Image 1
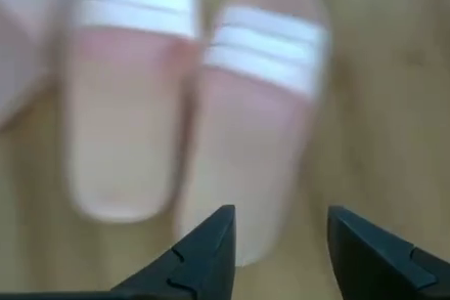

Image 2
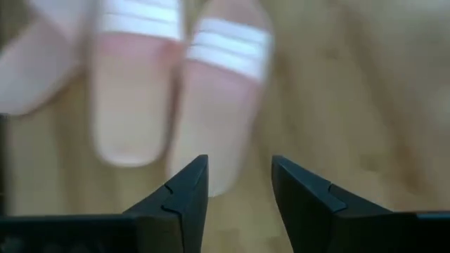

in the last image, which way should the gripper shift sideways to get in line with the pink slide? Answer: Left.
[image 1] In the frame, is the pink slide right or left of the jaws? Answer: Left.
